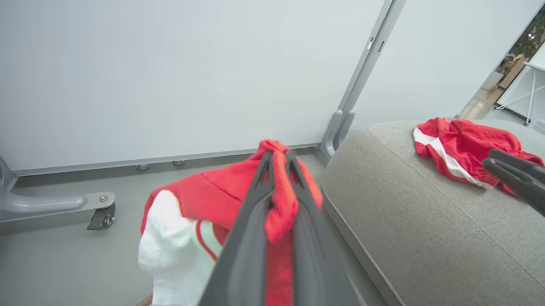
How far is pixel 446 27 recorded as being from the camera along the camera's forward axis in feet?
2.42

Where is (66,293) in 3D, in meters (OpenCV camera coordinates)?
(-0.402, 0.287, 0.372)

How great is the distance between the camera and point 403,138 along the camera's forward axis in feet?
1.52

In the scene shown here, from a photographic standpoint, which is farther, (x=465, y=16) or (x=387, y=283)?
(x=465, y=16)

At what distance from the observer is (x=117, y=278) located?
41.5 cm

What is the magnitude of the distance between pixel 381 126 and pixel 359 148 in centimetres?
8.7

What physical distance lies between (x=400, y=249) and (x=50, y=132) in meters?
0.78

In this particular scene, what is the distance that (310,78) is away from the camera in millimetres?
642

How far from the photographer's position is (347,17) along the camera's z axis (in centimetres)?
56.1

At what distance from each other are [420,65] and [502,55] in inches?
27.10

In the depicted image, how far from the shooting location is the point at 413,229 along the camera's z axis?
1.239 feet

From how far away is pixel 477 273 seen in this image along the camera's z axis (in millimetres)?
299

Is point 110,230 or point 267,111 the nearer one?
point 110,230

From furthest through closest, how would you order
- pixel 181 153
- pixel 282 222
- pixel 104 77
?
pixel 181 153 > pixel 104 77 > pixel 282 222

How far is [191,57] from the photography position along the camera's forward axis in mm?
466

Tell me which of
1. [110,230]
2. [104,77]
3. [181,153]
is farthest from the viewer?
[181,153]

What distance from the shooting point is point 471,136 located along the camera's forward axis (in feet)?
1.20

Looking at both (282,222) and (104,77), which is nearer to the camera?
(282,222)

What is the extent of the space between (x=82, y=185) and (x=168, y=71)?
1.353 ft

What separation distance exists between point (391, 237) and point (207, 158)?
1.941ft

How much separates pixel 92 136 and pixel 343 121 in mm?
798

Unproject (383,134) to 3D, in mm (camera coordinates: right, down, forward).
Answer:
(260, -28, 486)

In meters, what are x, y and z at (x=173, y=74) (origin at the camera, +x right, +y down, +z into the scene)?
(-0.228, -0.165, 0.473)
